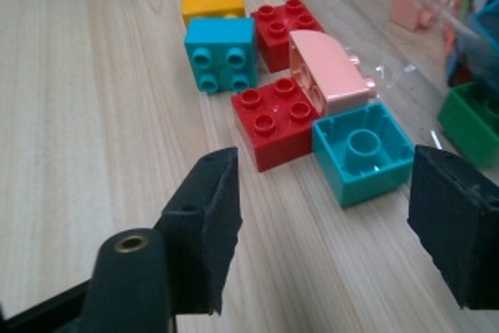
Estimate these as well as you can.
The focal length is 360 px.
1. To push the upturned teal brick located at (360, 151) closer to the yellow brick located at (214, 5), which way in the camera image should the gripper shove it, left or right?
left
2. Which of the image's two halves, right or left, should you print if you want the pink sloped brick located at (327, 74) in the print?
right
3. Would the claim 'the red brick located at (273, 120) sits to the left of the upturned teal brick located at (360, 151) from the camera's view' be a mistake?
no
